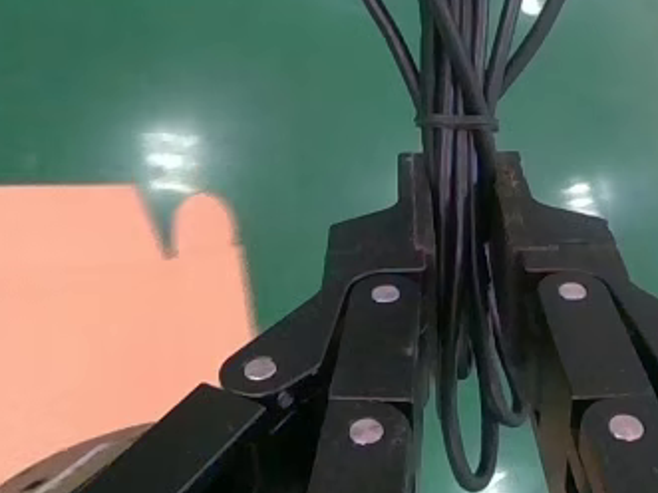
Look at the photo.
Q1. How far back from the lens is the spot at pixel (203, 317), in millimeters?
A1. roughly 543 millimeters

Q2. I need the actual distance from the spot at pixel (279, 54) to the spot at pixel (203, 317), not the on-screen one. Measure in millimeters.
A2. roughly 310 millimeters

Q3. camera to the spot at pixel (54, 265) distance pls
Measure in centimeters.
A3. roughly 48 centimeters

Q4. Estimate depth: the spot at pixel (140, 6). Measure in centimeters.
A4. roughly 67 centimeters

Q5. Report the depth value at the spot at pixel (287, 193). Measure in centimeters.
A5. roughly 71 centimeters

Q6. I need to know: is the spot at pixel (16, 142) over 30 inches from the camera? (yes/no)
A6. no

